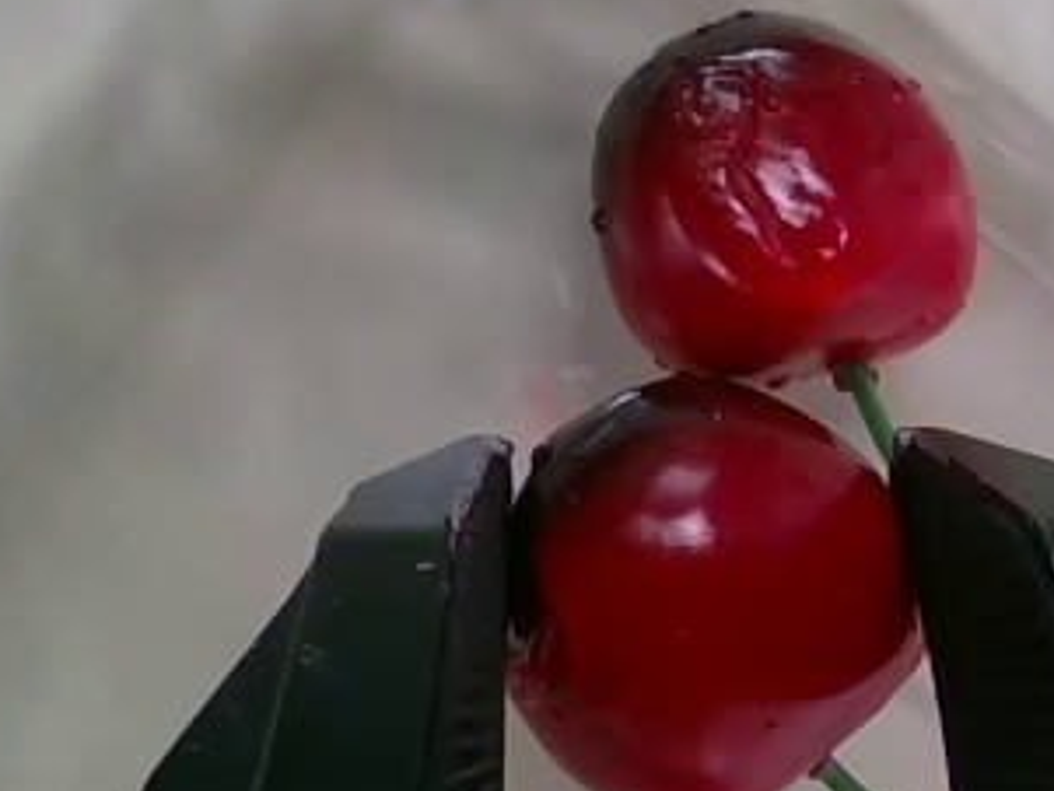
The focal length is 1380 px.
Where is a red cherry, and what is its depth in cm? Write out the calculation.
Location: (712, 607)
Opposite edges: (545, 743), (842, 446)
Apparent size = √((842 − 545)² + (743 − 446)²) = 420 px
Physical size ≈ 3.0 cm
Distance from the camera = focal length × physical size ÷ apparent size = 1380 × 3.0 ÷ 420 = 9.9 cm
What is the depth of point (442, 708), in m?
0.068
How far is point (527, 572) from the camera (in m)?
0.098
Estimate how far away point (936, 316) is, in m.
0.113
